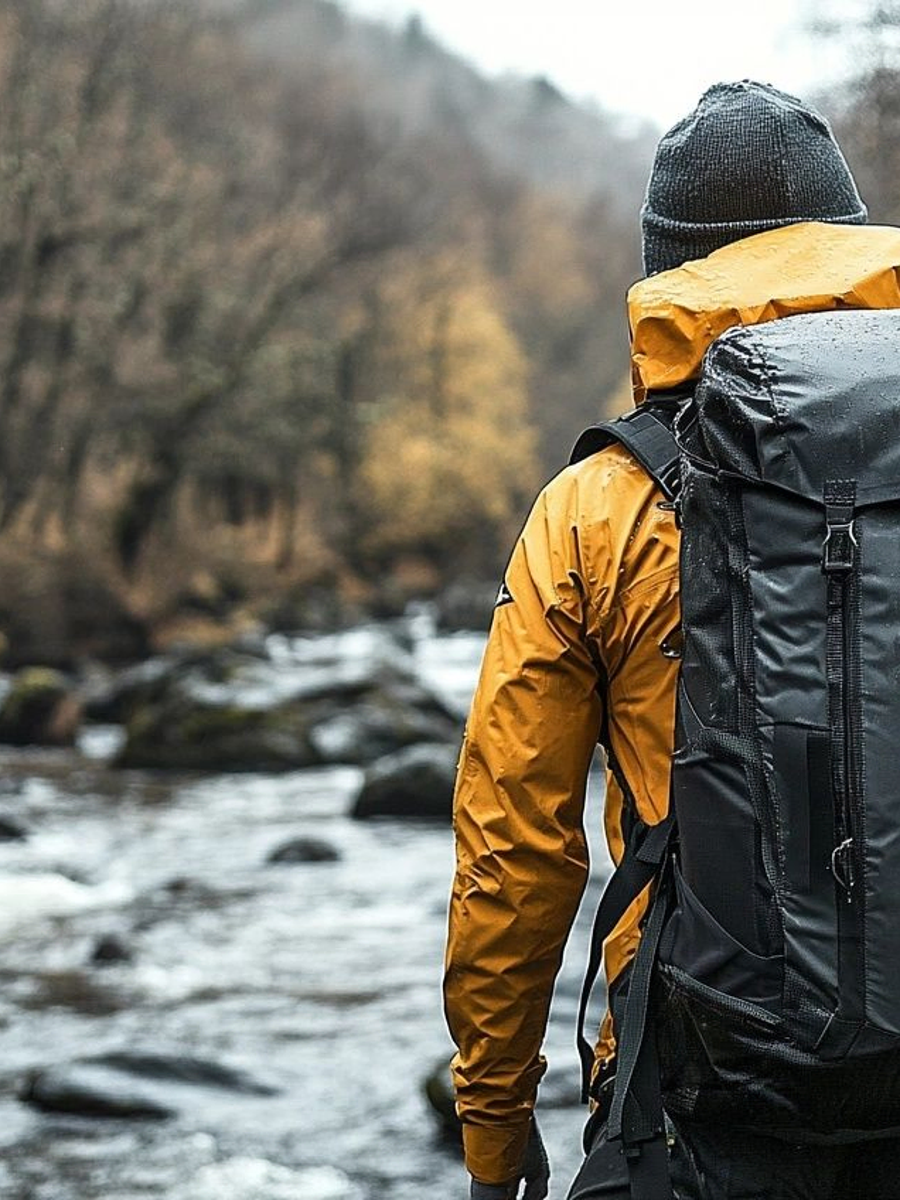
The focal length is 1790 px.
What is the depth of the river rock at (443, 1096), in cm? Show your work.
Endpoints: (442, 1058), (455, 1147)
Real size: about 37.4 cm
Size in the image = sqrt((455 - 442)^2 + (1147 - 1058)^2) = 90 px
Depth = focal length * real size / size in the image = 1790 * 37.4 / 90 = 743.8 cm
